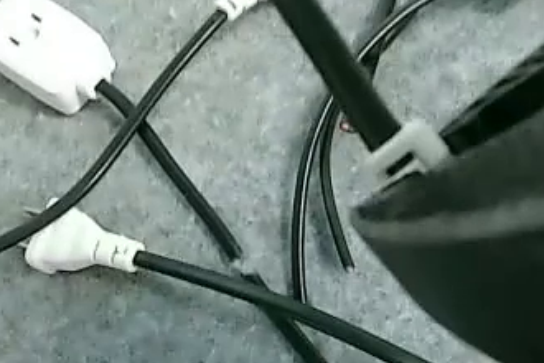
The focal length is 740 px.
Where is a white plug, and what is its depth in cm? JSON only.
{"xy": [40, 45], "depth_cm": 26.5}
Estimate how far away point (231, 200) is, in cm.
23.9
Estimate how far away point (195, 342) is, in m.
0.223
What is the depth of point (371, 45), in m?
0.226
